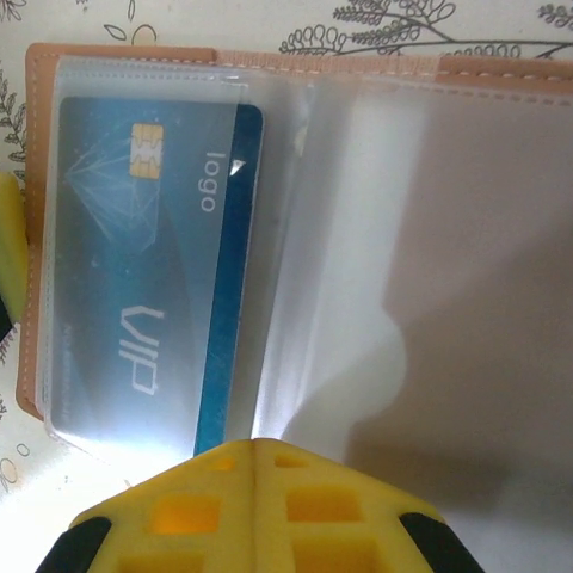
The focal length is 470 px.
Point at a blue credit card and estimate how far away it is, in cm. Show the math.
Pixel: (155, 178)
Endpoints: (140, 450), (162, 102)
Apparent size = √((162 - 140)² + (450 - 102)²) = 349 px
Real size ≈ 7.9 cm
Distance = focal length · real size / apparent size = 470 · 7.9 / 349 = 10.6 cm
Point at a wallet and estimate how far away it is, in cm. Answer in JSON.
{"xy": [431, 340], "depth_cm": 8.2}
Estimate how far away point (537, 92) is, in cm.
7.0
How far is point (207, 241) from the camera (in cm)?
9.4
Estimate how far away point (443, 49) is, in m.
0.078
